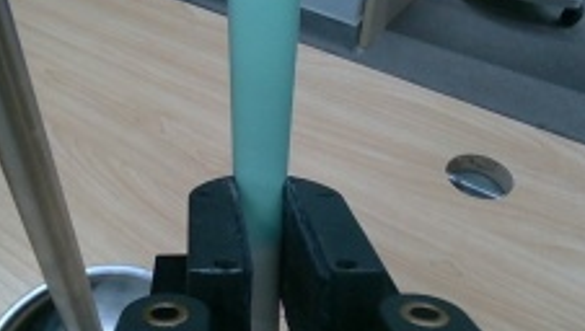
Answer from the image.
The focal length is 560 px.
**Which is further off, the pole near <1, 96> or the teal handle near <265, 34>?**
the pole

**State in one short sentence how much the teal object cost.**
The photo doesn't show what the teal object cost, so I can't tell.

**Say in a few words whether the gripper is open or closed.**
Closed on the teal object

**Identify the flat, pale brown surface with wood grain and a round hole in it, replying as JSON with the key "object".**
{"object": "tabletop"}

